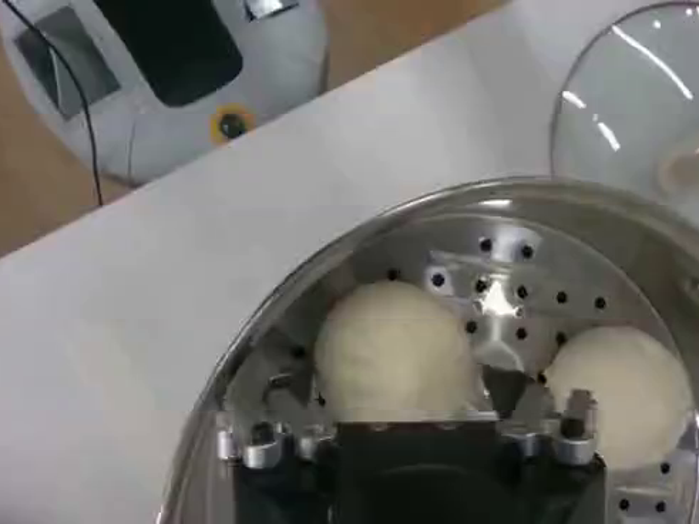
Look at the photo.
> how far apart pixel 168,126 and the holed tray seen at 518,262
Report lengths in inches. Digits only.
30.6
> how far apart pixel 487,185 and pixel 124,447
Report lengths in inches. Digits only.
13.6
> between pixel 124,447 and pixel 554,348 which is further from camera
pixel 124,447
